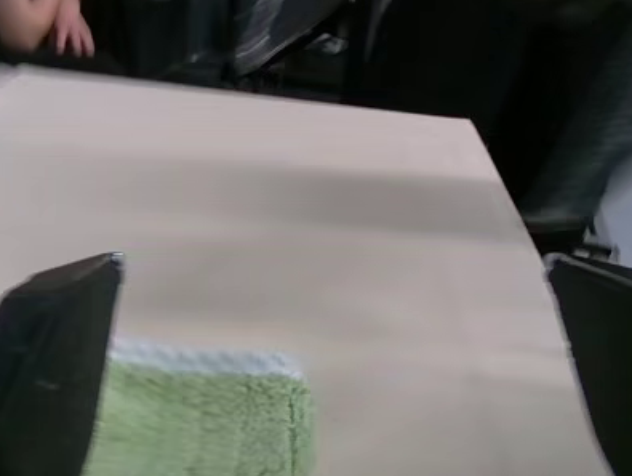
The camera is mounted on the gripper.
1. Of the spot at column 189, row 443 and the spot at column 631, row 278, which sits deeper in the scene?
The spot at column 189, row 443.
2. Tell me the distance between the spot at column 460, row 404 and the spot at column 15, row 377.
20.4 cm.
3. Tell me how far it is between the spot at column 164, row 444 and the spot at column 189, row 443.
0.8 cm.
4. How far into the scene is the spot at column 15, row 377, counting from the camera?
6.4 cm.
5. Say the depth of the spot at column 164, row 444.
20.6 cm.
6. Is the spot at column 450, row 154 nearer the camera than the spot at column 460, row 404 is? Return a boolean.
False
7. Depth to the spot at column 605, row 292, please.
9.1 cm.
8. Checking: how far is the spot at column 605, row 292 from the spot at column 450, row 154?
40.5 cm.
